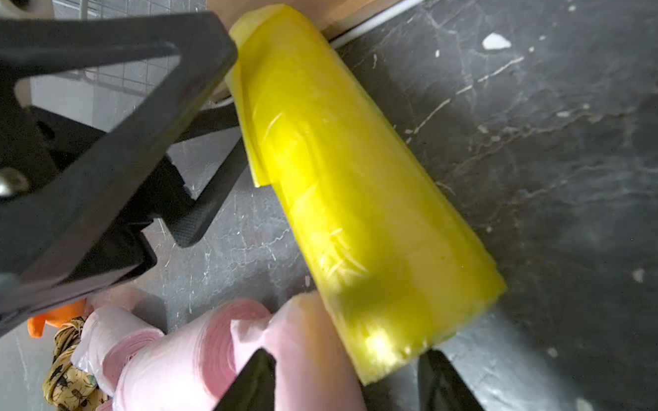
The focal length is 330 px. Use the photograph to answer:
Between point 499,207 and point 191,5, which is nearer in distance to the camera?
point 499,207

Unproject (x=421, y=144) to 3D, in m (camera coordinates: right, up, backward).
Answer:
(0.035, 0.022, -0.124)

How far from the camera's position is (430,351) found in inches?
3.57

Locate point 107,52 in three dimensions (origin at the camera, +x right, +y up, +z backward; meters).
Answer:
(-0.062, 0.041, -0.095)

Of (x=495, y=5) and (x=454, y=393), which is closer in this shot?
(x=454, y=393)

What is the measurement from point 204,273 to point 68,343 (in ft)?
1.339

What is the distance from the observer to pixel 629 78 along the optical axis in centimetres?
7.8

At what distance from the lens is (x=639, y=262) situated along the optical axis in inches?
3.12

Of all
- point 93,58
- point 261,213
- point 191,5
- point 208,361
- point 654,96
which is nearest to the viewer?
point 654,96

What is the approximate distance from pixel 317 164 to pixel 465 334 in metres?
0.074

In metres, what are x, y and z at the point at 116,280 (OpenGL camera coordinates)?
(-0.087, -0.028, -0.148)

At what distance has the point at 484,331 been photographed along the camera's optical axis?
0.358 feet

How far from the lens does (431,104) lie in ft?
0.393

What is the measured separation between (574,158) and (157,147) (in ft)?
0.384

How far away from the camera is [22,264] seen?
0.271 feet

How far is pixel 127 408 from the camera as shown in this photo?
0.238 meters

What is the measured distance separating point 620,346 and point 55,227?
14.3cm

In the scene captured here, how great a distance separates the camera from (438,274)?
9.0 cm

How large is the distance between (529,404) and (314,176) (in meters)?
0.090

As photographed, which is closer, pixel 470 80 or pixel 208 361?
pixel 470 80

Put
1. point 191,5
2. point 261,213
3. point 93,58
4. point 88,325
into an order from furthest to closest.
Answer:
point 88,325
point 191,5
point 261,213
point 93,58

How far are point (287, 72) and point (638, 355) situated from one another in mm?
126

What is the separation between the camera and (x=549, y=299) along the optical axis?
9.5cm
